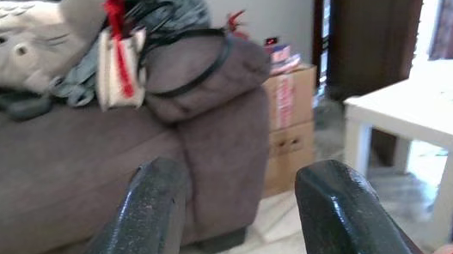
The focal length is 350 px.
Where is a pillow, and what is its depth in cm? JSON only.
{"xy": [192, 51], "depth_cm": 77.5}
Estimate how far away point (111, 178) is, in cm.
74.2
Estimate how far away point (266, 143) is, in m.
0.874
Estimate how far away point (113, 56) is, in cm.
81.5
